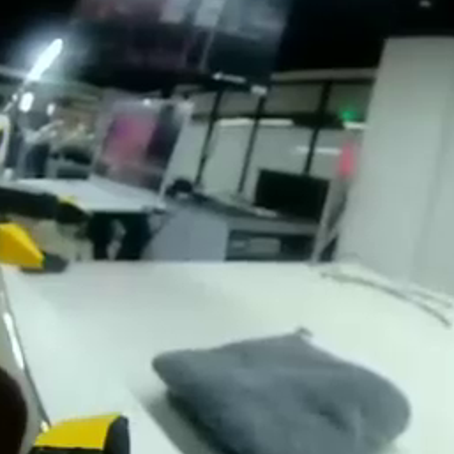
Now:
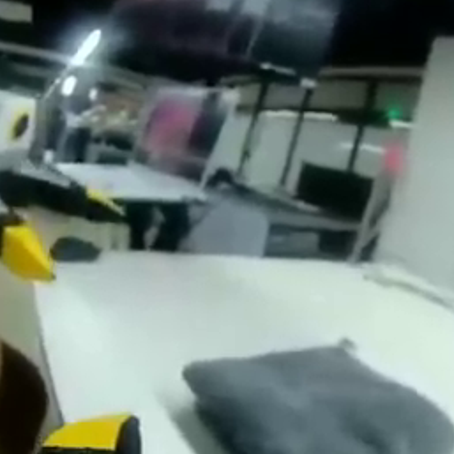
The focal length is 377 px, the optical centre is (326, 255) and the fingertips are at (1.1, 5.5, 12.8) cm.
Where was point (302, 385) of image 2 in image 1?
[262, 369]
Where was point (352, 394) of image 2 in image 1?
[309, 375]
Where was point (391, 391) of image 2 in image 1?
[345, 371]
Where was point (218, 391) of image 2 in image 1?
[185, 379]
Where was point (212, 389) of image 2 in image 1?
[180, 378]
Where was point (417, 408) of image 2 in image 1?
[371, 385]
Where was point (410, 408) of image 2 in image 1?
[364, 385]
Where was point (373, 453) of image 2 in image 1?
[328, 423]
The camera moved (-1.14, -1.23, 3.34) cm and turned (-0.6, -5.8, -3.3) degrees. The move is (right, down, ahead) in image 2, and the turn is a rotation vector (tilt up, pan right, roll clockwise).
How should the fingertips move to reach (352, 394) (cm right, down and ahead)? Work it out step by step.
In image 1: (309, 375)
Lens distortion: too large to triangulate
Estimated depth ≈ 30.5 cm
Right of the camera ≈ 2.2 cm
Down from the camera ≈ 11.9 cm
Offset = (right, down, depth) − fingertips = (2.2, 11.9, 30.5) − (1.1, 5.5, 12.8) = (1.1, 6.4, 17.7) cm
Would closing now pinch that exact spot? no
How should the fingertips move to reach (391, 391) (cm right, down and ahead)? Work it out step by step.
In image 1: (345, 371)
Lens distortion: too large to triangulate
Estimated depth ≈ 31.7 cm
Right of the camera ≈ 5.7 cm
Down from the camera ≈ 12.2 cm
Offset = (right, down, depth) − fingertips = (5.7, 12.2, 31.7) − (1.1, 5.5, 12.8) = (4.6, 6.7, 18.9) cm
Would closing now pinch that exact spot? no
